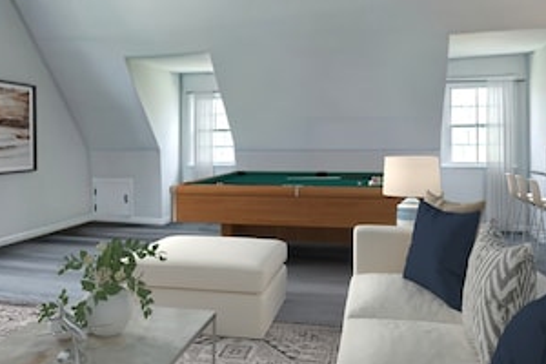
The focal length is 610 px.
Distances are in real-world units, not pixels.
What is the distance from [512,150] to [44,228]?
5925mm

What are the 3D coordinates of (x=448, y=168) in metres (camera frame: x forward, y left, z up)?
(8.39, -2.24, 0.21)

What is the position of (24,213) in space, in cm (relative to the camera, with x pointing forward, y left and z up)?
(682, 291, -38)

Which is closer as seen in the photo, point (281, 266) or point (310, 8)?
point (281, 266)

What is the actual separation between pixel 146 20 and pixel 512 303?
17.9 ft

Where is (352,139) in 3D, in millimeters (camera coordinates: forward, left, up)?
(7491, -916, 531)

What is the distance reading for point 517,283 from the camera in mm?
2032

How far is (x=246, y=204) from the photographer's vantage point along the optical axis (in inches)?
215

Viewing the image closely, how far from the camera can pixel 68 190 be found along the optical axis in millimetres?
7879

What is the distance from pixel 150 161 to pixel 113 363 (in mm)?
6391

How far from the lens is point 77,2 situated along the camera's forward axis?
6.38m

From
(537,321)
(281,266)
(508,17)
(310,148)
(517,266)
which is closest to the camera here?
(537,321)

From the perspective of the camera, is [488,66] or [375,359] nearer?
[375,359]

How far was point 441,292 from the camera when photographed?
119 inches

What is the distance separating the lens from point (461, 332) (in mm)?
2580

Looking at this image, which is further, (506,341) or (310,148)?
(310,148)

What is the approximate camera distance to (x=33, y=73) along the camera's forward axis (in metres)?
6.94

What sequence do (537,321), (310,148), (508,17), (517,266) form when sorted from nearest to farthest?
(537,321) → (517,266) → (508,17) → (310,148)

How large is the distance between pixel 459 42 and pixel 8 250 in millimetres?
5505

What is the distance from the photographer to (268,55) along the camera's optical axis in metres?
6.74

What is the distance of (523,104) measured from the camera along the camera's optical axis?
8141 mm

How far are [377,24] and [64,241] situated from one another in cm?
424

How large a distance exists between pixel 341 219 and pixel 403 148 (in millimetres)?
2436
